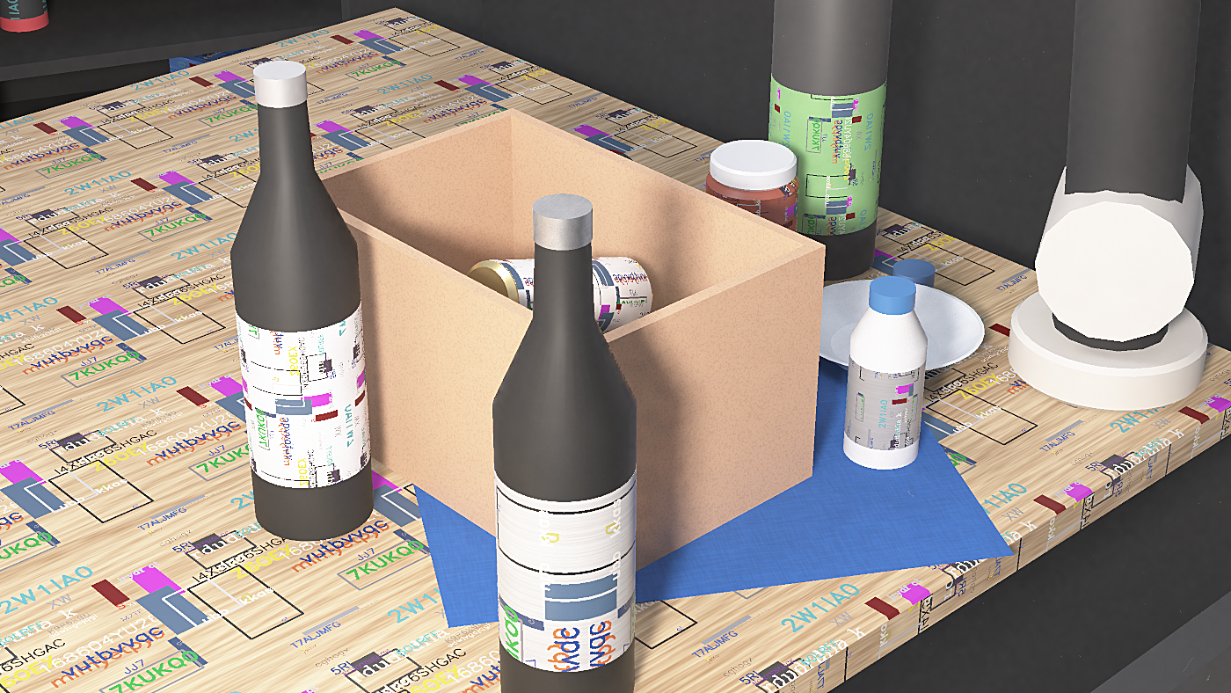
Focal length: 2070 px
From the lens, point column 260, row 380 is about 1.3 m away.
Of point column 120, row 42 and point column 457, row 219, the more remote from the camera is point column 120, row 42.
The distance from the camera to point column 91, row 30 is 2.4 m.
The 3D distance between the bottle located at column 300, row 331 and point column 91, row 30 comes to 1.3 m.
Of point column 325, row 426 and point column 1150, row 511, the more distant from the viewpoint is point column 1150, row 511.
